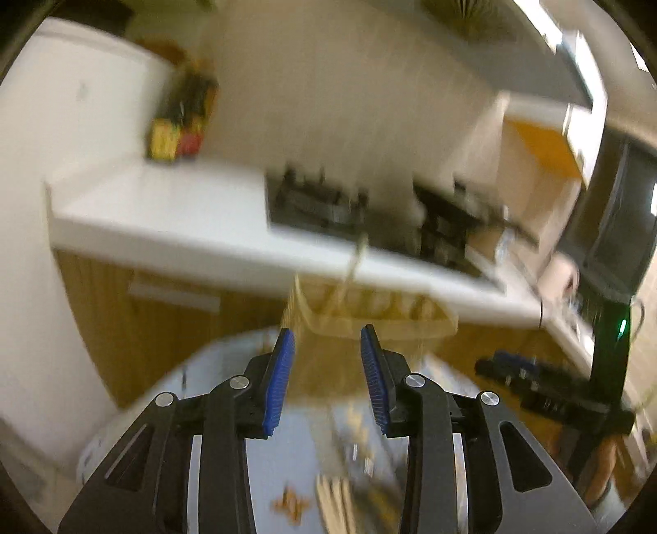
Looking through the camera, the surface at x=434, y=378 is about 0.377 m away.
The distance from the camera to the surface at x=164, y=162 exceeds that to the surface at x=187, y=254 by 0.205 m.
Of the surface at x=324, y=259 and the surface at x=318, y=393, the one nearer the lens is the surface at x=318, y=393.
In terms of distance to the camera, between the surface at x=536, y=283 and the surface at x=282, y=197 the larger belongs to the surface at x=536, y=283.
